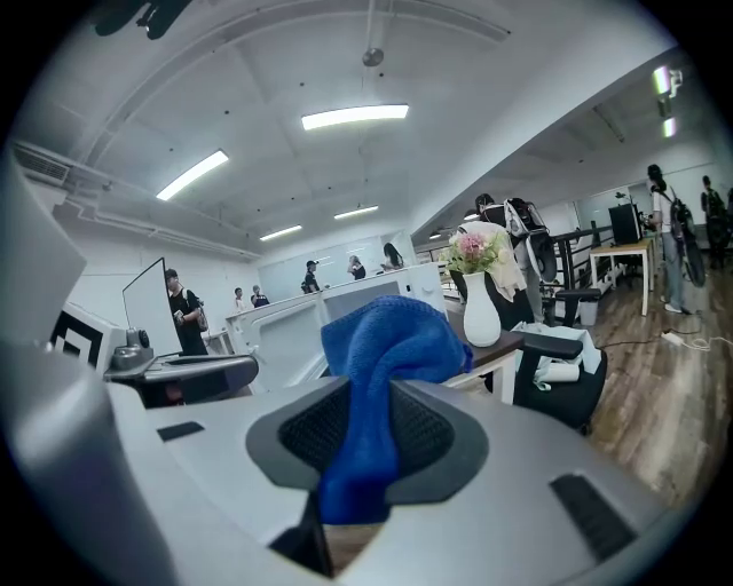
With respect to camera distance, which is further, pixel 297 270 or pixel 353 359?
pixel 297 270

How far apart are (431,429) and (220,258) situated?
6073 mm

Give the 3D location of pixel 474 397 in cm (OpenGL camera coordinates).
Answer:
(5.3, -5.3, -7.1)

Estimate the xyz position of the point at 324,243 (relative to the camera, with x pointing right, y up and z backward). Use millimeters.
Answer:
(-1543, 1709, -5762)

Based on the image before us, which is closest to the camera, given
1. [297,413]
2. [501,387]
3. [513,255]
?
[297,413]

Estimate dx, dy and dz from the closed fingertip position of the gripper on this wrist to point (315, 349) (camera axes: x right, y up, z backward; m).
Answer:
(-0.171, -0.137, -0.438)

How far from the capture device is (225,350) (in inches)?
126.97

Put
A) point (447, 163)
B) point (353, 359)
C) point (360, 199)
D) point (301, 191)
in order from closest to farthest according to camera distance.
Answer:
1. point (353, 359)
2. point (447, 163)
3. point (301, 191)
4. point (360, 199)

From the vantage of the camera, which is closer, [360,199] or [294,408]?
[294,408]

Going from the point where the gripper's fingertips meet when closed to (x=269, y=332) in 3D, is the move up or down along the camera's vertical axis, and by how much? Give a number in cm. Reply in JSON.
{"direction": "down", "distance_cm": 4.0}

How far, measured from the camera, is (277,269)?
5.630 metres

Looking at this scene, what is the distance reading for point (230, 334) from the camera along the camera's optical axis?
0.276 meters

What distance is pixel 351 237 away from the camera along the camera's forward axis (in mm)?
5806

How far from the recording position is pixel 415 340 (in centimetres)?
10.6

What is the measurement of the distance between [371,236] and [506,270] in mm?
5488

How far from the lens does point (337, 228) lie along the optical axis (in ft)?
18.927

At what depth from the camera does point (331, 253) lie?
5.755 meters

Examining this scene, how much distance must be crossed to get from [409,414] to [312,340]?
50.8 cm

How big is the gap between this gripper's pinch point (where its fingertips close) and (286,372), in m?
0.368

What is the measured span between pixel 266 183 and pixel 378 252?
3941 millimetres

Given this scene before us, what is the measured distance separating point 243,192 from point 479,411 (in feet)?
16.945

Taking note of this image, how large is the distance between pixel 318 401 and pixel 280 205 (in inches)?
229.60

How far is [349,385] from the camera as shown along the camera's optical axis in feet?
0.322

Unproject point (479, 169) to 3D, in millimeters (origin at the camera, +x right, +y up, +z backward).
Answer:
(1823, 2035, -2226)

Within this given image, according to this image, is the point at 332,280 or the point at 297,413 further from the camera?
the point at 332,280

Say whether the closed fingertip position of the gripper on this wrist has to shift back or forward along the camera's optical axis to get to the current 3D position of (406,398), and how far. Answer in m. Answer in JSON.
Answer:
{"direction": "back", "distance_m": 0.021}

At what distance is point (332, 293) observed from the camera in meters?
0.628
